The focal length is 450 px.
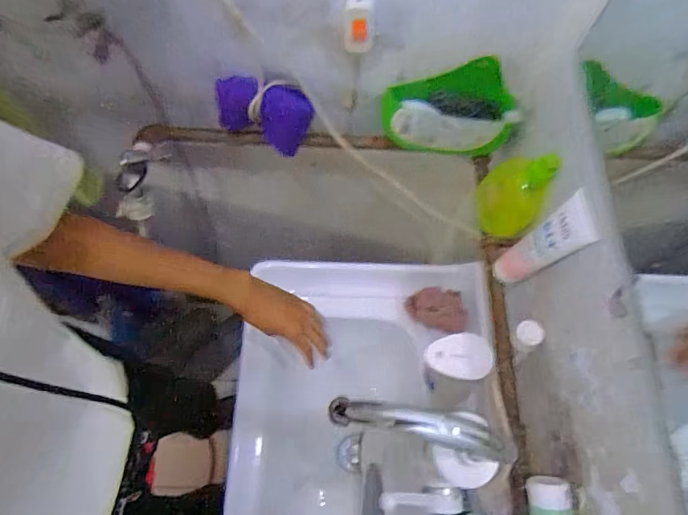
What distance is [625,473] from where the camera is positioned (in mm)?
405

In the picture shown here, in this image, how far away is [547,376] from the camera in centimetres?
56.1

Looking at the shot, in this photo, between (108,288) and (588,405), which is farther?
(108,288)

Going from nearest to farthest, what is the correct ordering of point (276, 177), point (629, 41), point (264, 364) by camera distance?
point (629, 41) → point (264, 364) → point (276, 177)

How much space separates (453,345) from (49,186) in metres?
0.474

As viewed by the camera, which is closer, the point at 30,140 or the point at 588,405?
the point at 30,140

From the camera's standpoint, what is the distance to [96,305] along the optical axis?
541 mm

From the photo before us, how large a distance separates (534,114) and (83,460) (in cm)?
64.8

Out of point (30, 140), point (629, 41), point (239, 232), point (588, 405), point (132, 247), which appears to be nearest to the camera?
point (30, 140)

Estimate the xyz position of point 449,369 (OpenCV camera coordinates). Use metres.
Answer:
(0.134, 0.142, 0.580)

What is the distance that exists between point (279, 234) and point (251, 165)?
25.7 cm

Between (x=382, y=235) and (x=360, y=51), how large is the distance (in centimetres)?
58.5

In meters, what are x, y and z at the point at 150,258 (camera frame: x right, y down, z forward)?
(-0.228, 0.001, 0.531)

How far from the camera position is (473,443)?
0.313m

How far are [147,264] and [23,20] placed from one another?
13.57 inches

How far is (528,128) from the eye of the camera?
0.618 metres

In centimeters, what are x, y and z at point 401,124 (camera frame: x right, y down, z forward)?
(8.2, -19.1, 64.3)

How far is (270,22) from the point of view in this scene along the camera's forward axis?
0.571m

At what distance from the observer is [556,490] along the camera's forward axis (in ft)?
1.591

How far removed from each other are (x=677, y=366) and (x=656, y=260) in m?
0.458

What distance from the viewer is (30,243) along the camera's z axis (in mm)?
383

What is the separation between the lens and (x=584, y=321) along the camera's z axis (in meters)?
0.477
